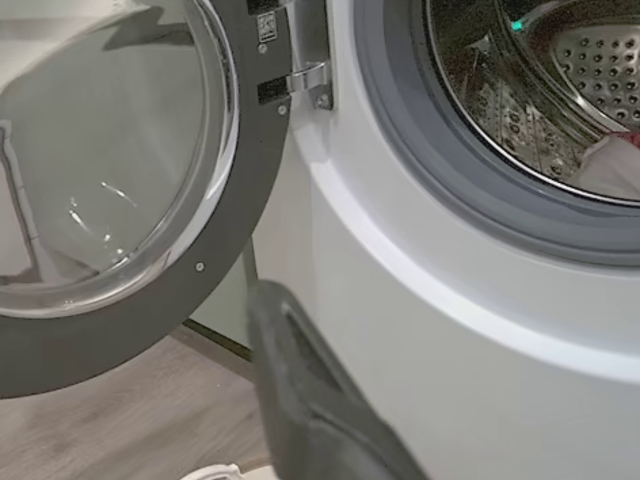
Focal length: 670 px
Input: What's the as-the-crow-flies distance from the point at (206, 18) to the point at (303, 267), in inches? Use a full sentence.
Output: The real-world distance between the point at (206, 18) and the point at (303, 267) is approximately 12.9 inches.
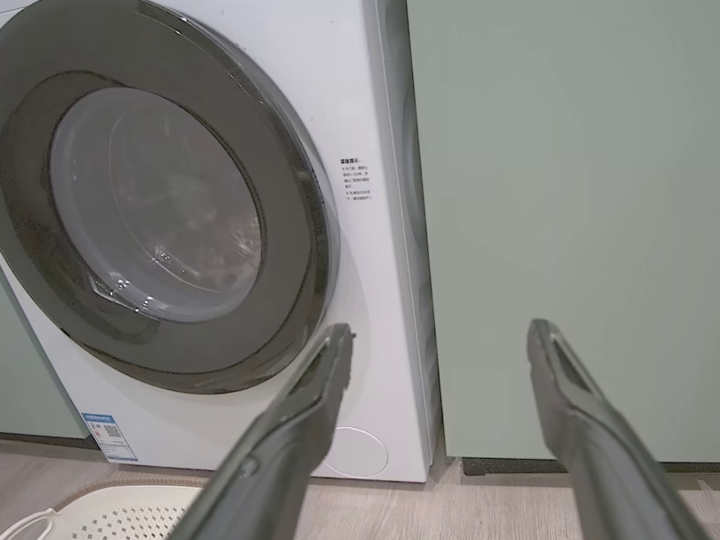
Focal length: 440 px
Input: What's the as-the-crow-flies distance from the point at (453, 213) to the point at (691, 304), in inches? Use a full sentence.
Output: The real-world distance between the point at (453, 213) and the point at (691, 304) is approximately 12.0 inches.
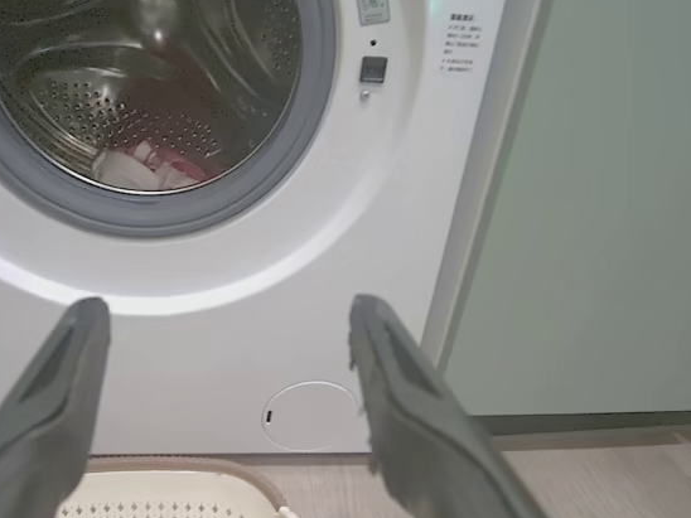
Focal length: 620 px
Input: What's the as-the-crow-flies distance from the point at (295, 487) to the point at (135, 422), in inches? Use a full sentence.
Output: The real-world distance between the point at (295, 487) and the point at (135, 422) is approximately 8.0 inches.
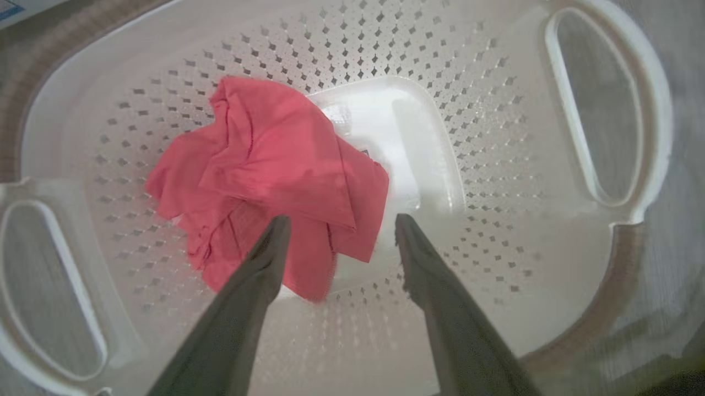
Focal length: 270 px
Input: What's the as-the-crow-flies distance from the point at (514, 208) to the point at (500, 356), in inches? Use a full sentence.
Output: The real-world distance between the point at (514, 208) and the point at (500, 356) is approximately 6.3 inches.
